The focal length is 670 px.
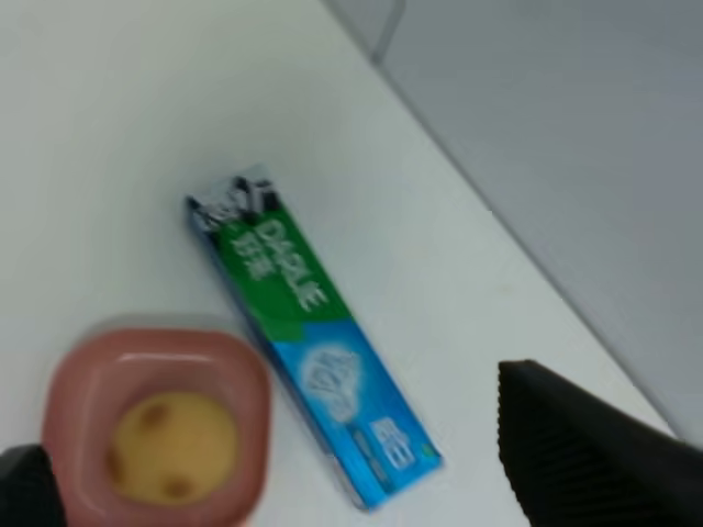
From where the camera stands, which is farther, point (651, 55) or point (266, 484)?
point (266, 484)

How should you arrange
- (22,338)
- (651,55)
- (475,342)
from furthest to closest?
1. (475,342)
2. (22,338)
3. (651,55)

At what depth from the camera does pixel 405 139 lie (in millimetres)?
502

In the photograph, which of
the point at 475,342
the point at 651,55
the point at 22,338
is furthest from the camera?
the point at 475,342

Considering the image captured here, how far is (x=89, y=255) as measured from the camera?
425mm

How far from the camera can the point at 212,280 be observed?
435mm

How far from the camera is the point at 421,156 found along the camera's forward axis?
1.639 feet

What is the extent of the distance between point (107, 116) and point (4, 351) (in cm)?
16.8

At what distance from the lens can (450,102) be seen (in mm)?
483

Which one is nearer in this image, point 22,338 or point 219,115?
point 22,338

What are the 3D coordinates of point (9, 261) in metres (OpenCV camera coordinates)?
(-0.211, -0.002, 0.414)

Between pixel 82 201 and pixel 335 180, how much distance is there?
16.8cm

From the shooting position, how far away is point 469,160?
1.627 feet

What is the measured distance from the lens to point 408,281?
46.1cm

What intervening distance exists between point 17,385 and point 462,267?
0.292 meters

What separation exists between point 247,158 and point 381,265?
12.0cm

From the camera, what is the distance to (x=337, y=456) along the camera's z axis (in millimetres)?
389

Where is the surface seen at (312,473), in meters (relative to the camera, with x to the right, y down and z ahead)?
(-0.025, 0.127, 0.408)

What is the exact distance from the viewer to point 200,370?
41.2 centimetres

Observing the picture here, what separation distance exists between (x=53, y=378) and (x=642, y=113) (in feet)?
1.195

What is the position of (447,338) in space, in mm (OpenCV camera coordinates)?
(63, 50, 453)

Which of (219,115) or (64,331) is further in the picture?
(219,115)

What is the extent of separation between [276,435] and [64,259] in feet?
0.563
